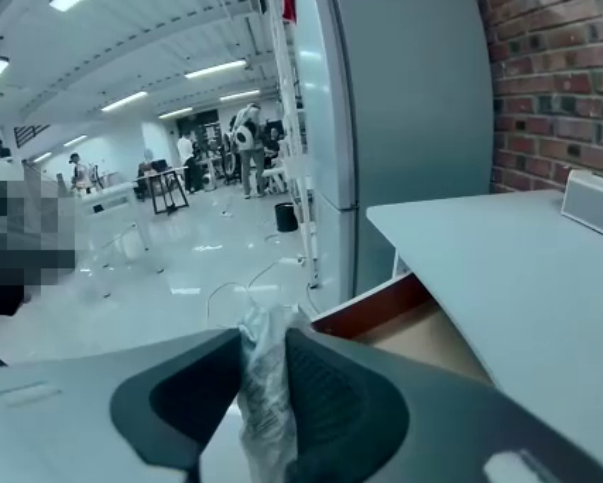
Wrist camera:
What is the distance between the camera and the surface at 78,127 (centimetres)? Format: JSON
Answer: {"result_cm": 249.8}
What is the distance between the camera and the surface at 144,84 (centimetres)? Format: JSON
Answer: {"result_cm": 266.5}
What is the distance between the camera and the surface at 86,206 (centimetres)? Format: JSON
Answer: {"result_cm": 101.9}
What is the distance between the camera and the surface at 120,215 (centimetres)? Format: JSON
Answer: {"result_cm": 129.7}
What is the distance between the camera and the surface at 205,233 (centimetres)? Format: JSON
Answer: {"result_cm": 225.8}
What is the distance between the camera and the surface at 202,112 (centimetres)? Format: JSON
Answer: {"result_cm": 328.7}
